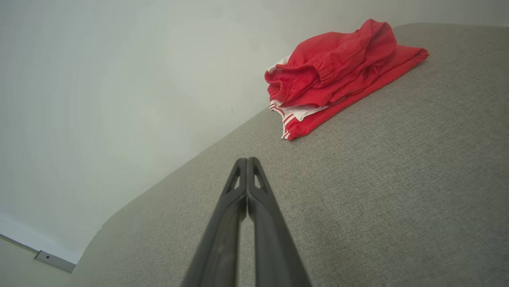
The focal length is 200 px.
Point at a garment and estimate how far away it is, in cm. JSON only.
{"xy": [338, 72], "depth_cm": 24.4}
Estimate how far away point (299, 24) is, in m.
0.481
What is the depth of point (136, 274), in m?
0.281
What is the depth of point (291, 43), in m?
0.501
